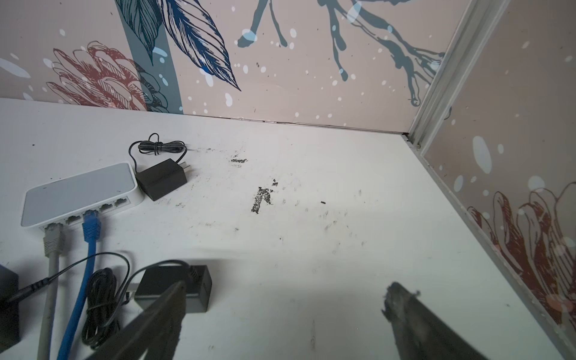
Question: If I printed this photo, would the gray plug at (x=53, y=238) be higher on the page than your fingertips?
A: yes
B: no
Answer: A

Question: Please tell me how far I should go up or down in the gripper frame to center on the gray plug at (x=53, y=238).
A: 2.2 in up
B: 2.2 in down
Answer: B

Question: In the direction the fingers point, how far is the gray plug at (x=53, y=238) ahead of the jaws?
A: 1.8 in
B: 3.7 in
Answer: B

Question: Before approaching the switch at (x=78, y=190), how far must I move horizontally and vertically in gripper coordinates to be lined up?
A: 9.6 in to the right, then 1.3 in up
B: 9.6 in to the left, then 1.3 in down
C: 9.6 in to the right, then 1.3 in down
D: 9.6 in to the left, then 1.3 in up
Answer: B

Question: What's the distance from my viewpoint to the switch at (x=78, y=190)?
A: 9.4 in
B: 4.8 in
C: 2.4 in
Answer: A

